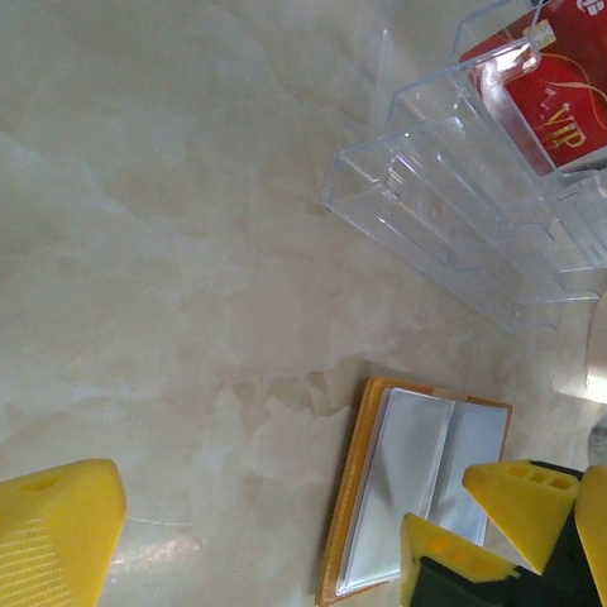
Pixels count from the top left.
Which answer, left or right, is the mistaken side of the gripper where the red credit card located at (588, 94) sits in the camera view?
Answer: Left.
Would a person facing the camera need to reach to their left to get the red credit card located at (588, 94)?
Answer: Yes.
